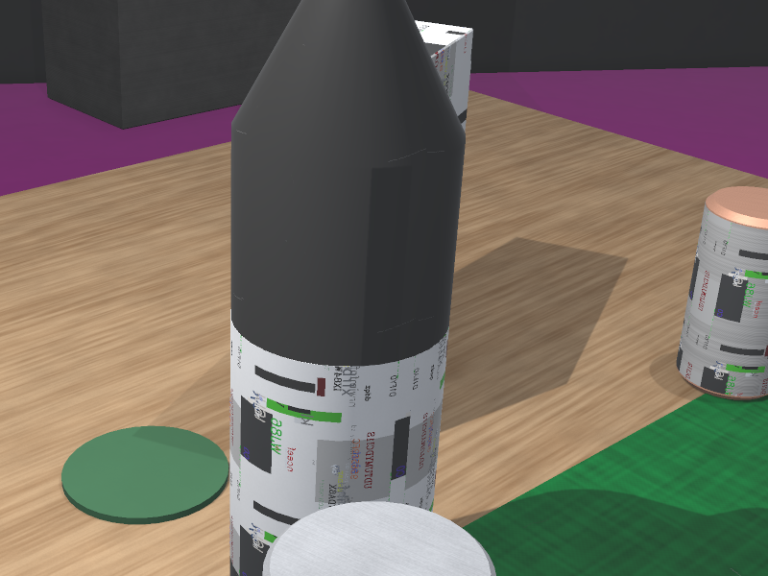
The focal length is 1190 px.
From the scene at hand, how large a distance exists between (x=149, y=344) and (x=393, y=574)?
46.3 cm

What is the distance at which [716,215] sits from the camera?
71.5 centimetres

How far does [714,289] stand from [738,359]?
0.047 m

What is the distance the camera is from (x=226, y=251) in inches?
36.23

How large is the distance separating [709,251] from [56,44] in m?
2.863

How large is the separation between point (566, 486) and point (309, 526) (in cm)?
31.8

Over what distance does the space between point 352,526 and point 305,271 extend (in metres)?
0.103

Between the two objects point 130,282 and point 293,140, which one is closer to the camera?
point 293,140

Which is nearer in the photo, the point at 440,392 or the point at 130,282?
the point at 440,392

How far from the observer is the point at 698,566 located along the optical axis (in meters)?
0.593

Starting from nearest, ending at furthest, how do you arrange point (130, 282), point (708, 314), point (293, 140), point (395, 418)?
point (293, 140)
point (395, 418)
point (708, 314)
point (130, 282)

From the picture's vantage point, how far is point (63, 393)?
713mm

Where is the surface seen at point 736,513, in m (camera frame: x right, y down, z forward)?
(0.189, 0.121, 0.637)

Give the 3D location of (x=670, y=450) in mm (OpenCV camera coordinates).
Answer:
(167, 95, 691)

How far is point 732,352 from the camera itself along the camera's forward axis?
73.3 centimetres

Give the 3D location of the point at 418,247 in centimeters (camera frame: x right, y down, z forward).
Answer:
(1.2, -1.5, 42.9)

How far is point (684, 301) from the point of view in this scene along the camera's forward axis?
883 millimetres

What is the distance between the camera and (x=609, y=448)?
2.260ft

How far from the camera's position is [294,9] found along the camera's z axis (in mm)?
3469

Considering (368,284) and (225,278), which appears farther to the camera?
(225,278)

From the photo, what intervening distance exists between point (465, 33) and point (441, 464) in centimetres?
24.9

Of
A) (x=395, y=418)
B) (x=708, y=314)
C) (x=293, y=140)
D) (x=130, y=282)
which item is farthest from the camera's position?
(x=130, y=282)

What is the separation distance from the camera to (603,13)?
3973mm
